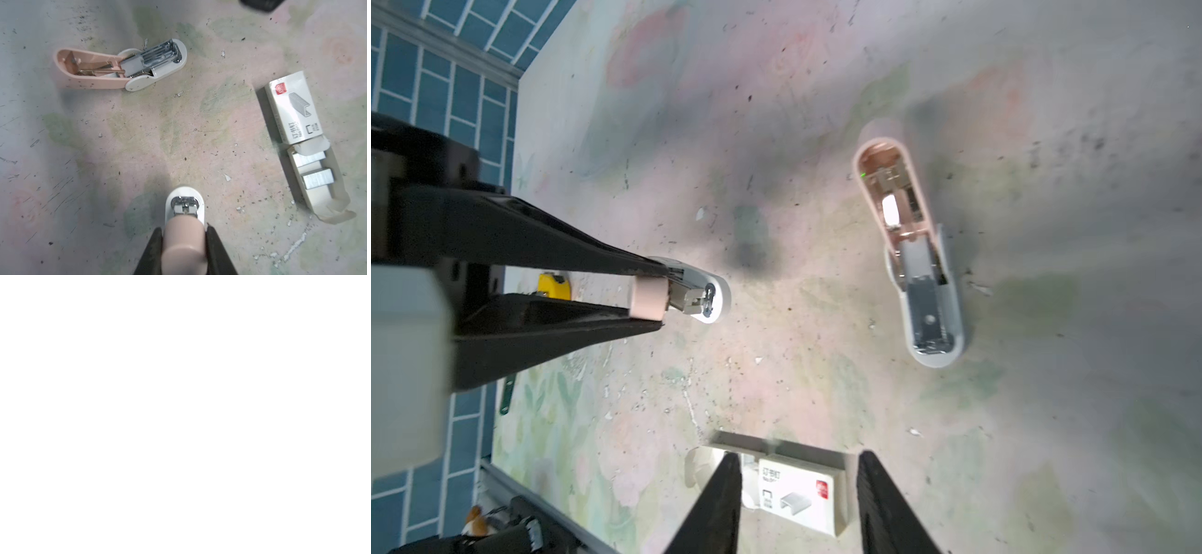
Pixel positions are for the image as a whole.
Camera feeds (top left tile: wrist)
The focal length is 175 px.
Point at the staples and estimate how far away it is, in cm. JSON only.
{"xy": [317, 177], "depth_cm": 16.0}
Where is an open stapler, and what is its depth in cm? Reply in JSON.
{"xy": [121, 67], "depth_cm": 14.4}
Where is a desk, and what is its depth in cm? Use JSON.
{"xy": [21, 152], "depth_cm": 18.5}
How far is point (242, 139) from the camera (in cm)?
17.1
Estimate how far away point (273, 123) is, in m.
0.169
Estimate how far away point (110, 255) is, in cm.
17.9
